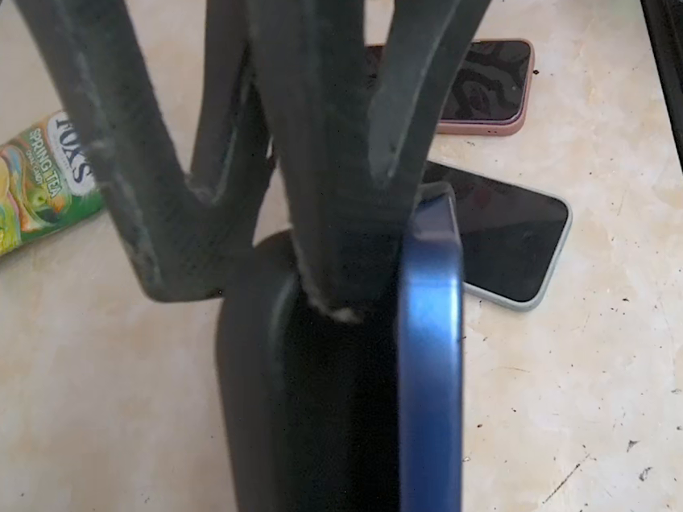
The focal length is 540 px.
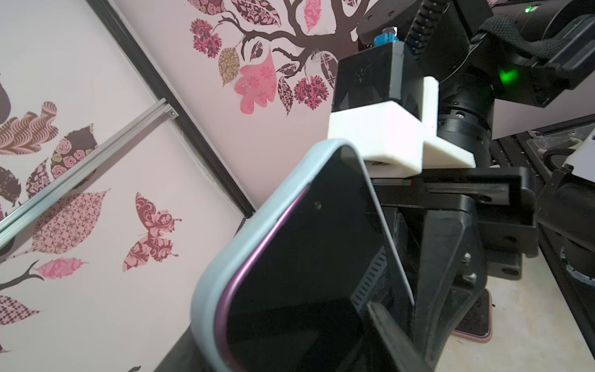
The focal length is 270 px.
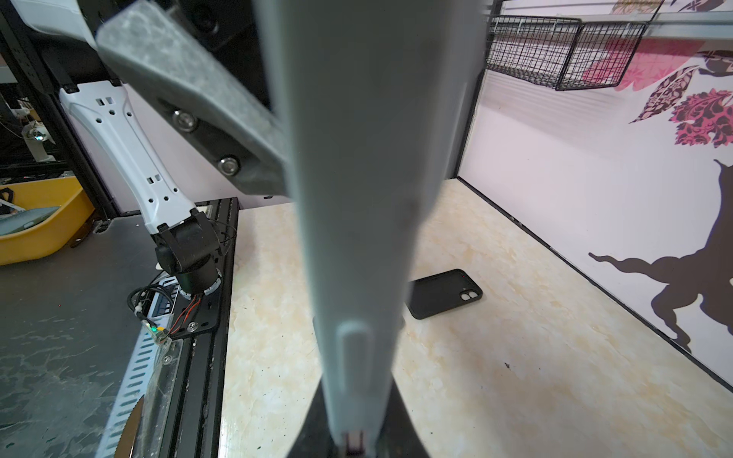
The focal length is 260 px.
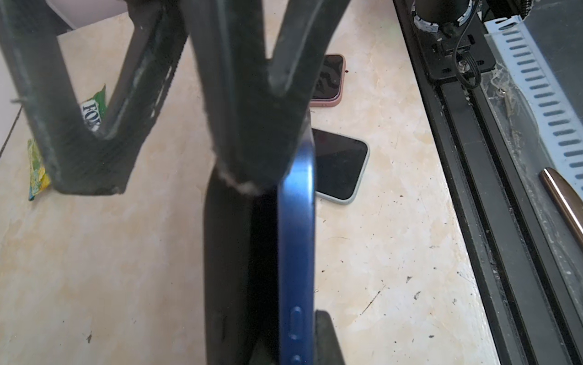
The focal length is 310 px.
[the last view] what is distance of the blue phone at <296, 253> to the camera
About 6.2 centimeters.
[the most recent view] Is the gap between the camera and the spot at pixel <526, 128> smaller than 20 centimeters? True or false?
False.
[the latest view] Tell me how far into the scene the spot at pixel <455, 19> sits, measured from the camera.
About 35.1 centimeters.
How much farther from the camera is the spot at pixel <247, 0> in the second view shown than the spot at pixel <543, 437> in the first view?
28.8 centimeters.
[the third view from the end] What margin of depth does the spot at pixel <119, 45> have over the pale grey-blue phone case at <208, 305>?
About 62.6 centimeters.
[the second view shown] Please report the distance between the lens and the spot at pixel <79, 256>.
About 55.3 centimeters.
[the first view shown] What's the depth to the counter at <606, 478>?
About 25.8 centimeters.
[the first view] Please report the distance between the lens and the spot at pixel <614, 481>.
About 25.6 centimeters.
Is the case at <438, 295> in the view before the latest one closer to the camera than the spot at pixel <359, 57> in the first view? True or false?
False.
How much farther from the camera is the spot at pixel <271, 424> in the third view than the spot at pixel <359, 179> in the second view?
22.9 centimeters.
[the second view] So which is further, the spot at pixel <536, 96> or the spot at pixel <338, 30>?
The spot at pixel <338, 30>.
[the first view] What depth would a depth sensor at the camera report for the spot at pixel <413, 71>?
About 7.7 centimeters.
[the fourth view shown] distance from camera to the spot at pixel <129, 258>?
About 38.7 centimeters.
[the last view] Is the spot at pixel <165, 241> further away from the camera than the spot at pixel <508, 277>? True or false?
True.
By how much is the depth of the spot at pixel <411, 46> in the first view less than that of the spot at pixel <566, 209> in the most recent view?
18.8 centimeters.
